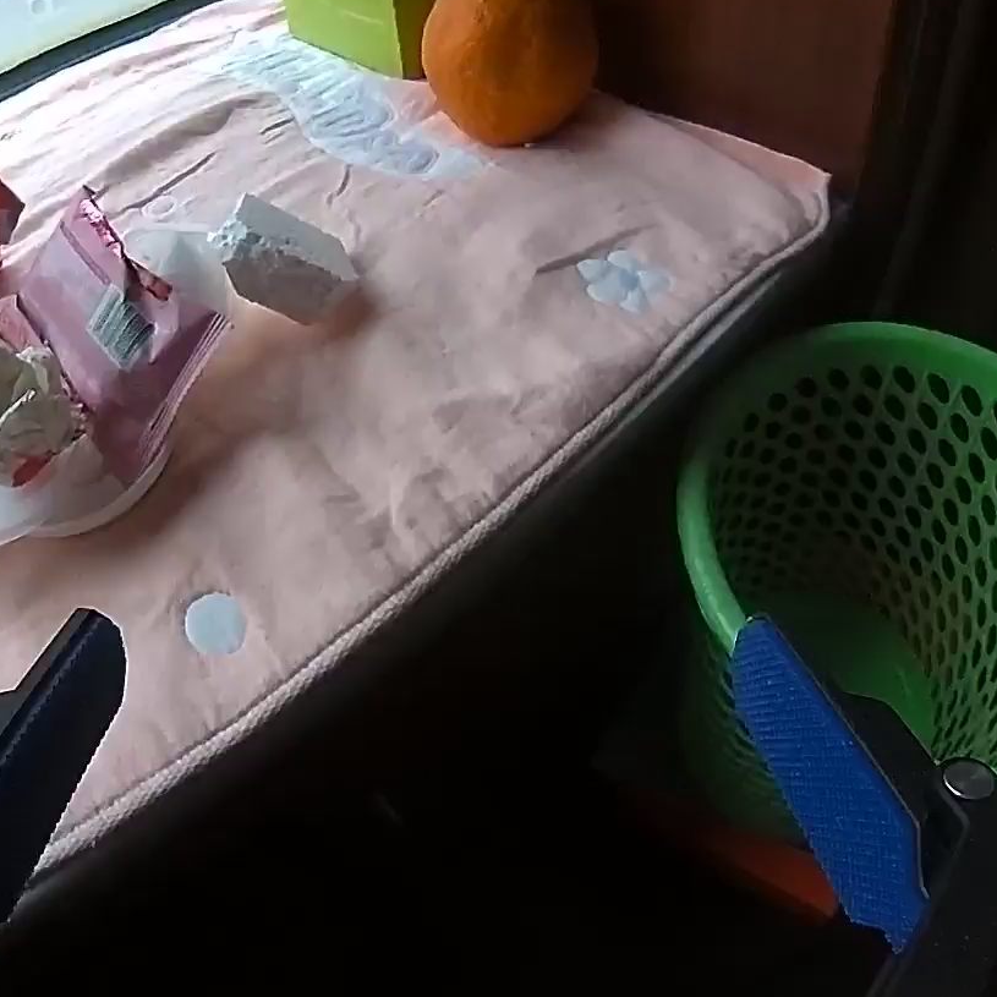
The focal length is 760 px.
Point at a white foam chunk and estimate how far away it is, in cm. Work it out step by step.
Pixel: (288, 272)
Edges: (217, 230), (351, 299)
Apparent size = sqrt((351 - 217)^2 + (299 - 230)^2) = 151 px
Actual size ≈ 6.8 cm
Distance = focal length * actual size / apparent size = 760 * 6.8 / 151 = 34.2 cm
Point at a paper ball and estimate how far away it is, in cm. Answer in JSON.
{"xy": [6, 410], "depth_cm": 23.1}
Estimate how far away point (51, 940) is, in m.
0.19
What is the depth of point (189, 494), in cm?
28.1
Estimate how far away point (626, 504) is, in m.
0.33
